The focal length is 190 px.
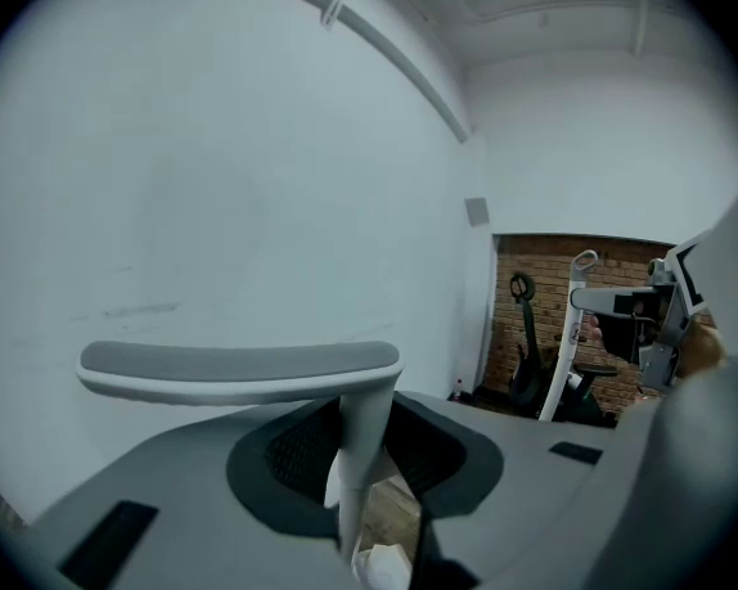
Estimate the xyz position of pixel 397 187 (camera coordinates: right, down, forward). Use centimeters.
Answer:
(10.9, -39.6, 65.9)

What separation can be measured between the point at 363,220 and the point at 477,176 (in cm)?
127.4

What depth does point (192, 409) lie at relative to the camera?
25.9cm

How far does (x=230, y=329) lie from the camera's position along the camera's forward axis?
32.4cm

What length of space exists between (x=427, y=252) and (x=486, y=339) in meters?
1.11

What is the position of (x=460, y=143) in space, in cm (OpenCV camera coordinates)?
(70.6, -114.8, 118.8)

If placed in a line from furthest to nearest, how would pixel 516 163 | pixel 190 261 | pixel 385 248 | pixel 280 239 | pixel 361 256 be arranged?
pixel 516 163 > pixel 385 248 > pixel 361 256 > pixel 280 239 > pixel 190 261

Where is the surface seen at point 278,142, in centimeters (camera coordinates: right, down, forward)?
(-19.2, -33.5, 33.4)

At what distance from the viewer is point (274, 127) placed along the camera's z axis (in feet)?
1.05

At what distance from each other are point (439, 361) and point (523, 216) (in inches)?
46.48

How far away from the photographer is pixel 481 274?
4.478ft

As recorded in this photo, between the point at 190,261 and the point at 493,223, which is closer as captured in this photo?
the point at 190,261

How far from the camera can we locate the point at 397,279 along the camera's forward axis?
2.361ft

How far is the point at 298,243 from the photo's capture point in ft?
1.36

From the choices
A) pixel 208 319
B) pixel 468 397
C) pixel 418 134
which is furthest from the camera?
pixel 468 397

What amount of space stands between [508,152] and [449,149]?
1.907ft

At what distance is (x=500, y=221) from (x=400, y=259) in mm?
1084

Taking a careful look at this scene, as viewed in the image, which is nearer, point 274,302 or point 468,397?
point 274,302

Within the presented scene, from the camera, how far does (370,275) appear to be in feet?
1.99

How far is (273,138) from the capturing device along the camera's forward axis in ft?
1.06

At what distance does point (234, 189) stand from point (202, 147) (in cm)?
10.5

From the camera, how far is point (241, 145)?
0.921ft

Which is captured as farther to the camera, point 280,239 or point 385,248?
point 385,248
